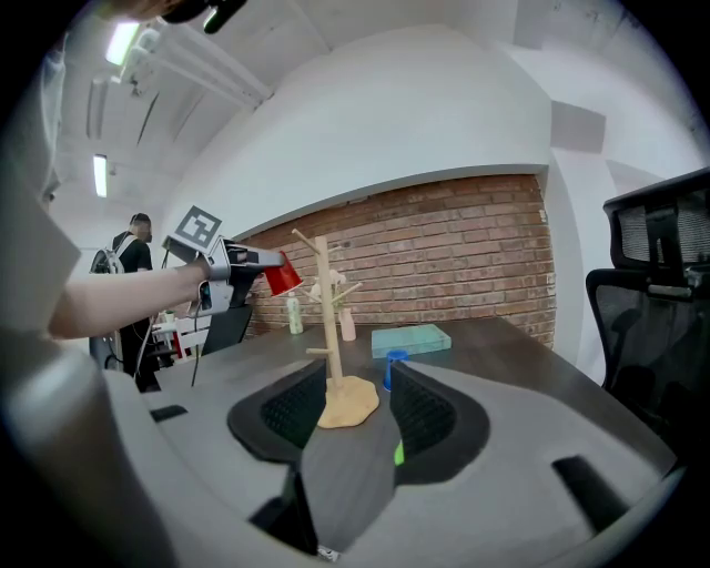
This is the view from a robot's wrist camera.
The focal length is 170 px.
What's the camera depth reading for the spot at (384, 273)? Reply in plain English.

About 83.6 cm from the camera.

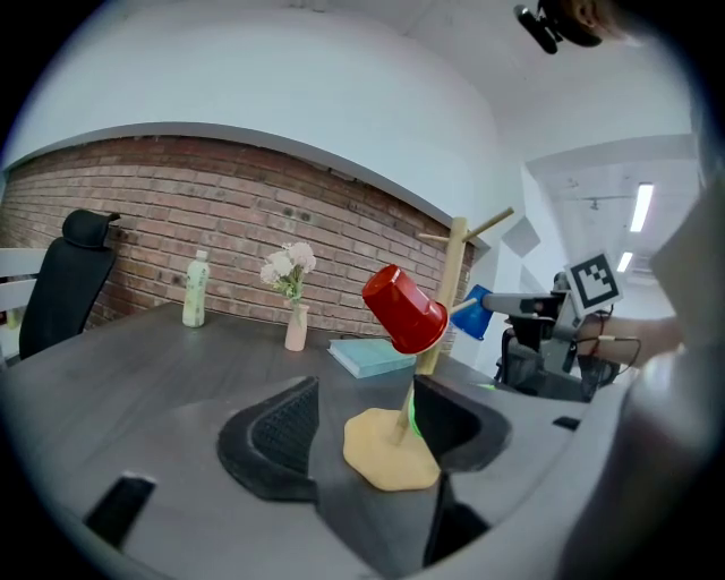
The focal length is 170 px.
What's the camera depth reading for the spot at (419, 261)? Reply in plain English.

About 88.2 cm from the camera.

